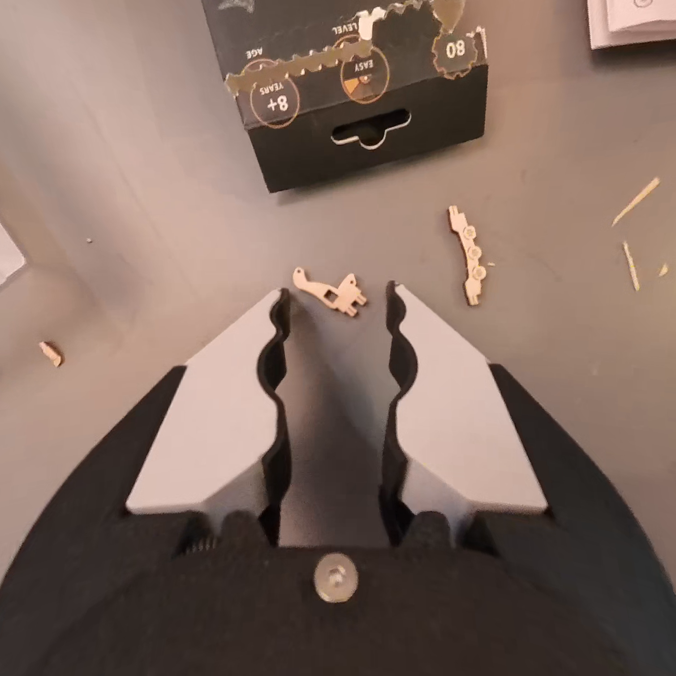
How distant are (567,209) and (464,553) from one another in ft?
0.500

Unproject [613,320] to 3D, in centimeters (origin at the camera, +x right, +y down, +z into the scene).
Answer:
(11.6, -0.8, 15.0)

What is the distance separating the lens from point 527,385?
0.497 feet

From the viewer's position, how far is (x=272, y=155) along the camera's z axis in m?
0.136

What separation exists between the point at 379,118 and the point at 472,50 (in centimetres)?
3.9

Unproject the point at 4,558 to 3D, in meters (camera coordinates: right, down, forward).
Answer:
(-0.141, 0.093, 0.157)

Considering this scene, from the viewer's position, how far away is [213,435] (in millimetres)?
75

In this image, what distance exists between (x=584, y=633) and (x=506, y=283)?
0.129 m

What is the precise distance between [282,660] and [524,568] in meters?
0.036

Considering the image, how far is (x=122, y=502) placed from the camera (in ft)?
0.208

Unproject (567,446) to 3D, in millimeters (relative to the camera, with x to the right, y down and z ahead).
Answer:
(46, 21, 72)

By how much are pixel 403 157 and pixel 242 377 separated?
11.4cm

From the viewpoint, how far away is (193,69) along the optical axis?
0.154 m

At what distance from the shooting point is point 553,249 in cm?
15.1

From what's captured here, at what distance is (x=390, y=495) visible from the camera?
0.490 feet

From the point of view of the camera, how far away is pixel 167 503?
0.207ft

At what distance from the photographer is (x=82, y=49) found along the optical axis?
0.509 feet
